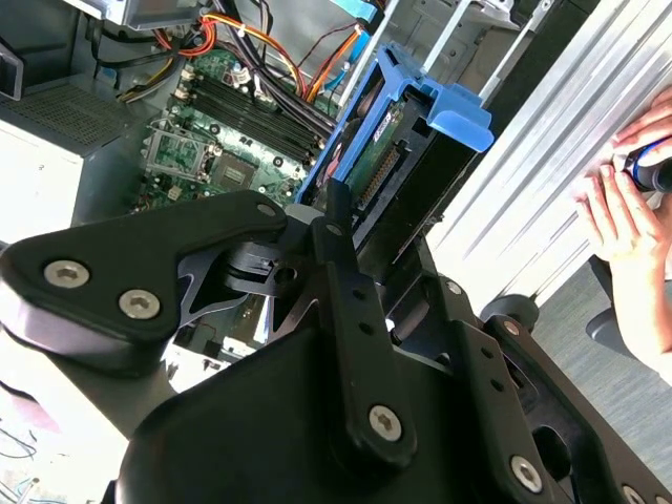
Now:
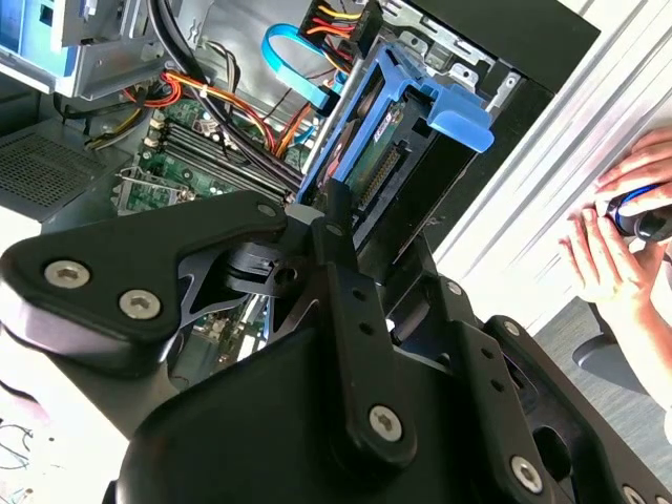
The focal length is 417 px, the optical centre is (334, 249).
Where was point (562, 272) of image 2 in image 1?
[578, 231]
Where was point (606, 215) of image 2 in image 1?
[623, 170]
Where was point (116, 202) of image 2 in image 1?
[145, 154]
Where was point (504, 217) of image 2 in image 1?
[523, 174]
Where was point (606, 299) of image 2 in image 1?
[624, 255]
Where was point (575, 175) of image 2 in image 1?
[594, 131]
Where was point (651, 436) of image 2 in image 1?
[656, 425]
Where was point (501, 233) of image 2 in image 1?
[520, 191]
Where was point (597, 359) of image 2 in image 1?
[612, 332]
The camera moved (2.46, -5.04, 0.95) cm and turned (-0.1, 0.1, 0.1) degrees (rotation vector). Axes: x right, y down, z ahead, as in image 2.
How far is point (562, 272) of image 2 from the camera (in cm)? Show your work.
In image 1: (578, 231)
Lens distortion: small
Without the rotation = (578, 231) rotated by (0.1, -0.1, -0.1) degrees = (577, 230)
Shift in y = 230 - 272 = -42 px
Pixels from centre = 230 - 249 = -19 px
Depth = (focal length · move down - pixels from centre · move ahead) / shift = (417 · (-5.04) - (-19) · 0.95) / (-42) = (-2101.68 - (-18.05)) / (-42) = -2083.63 / (-42) = 49.6 cm
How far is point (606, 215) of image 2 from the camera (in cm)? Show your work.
In image 1: (623, 170)
Lens distortion: small
Without the rotation = (623, 170) rotated by (0.1, -0.1, -0.1) degrees = (622, 169)
Shift in y = 169 - 215 = -46 px
Pixels from centre = 169 - 249 = -80 px
Depth = (focal length · move down - pixels from centre · move ahead) / shift = (417 · (-5.04) - (-80) · 0.95) / (-46) = (-2101.68 - (-76)) / (-46) = -2025.68 / (-46) = 44.0 cm
